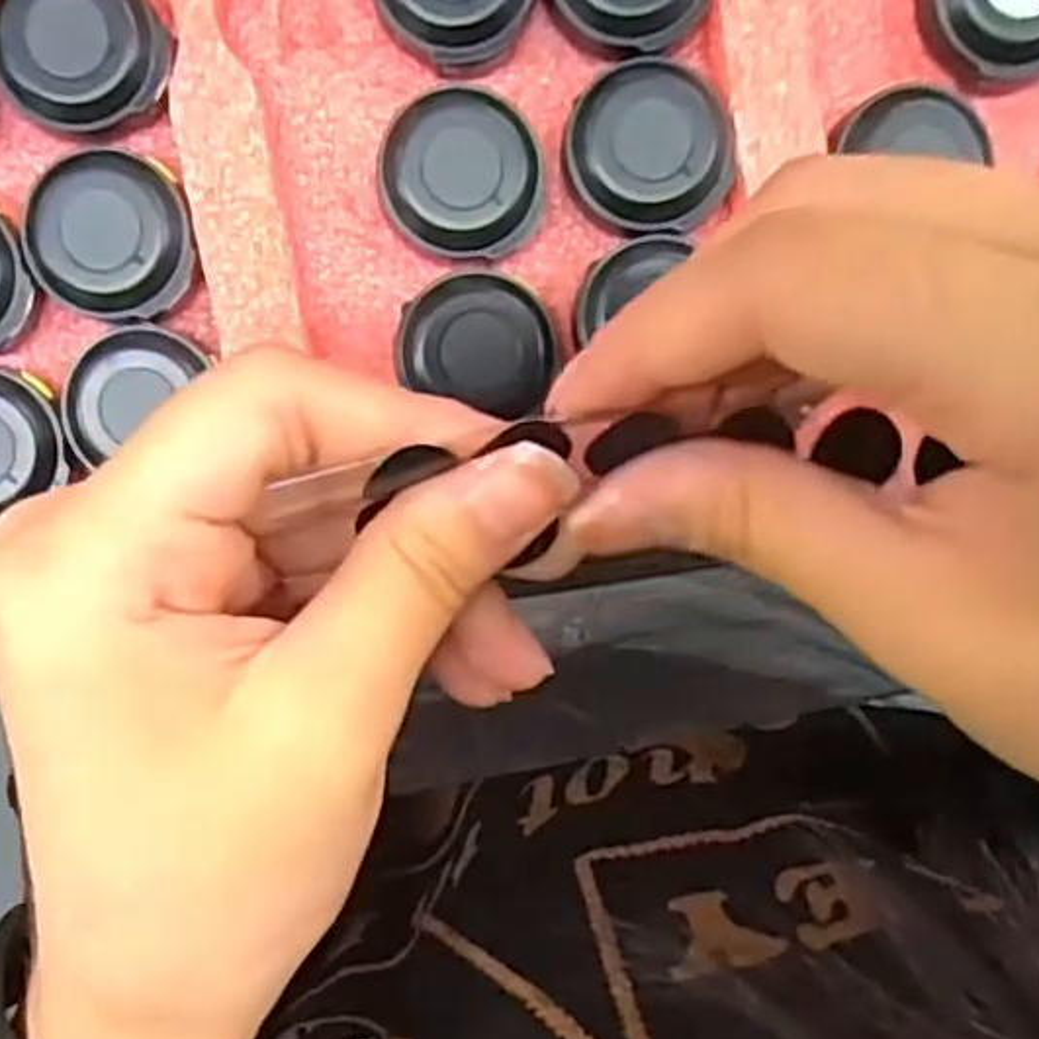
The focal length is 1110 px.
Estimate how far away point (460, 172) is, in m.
0.194
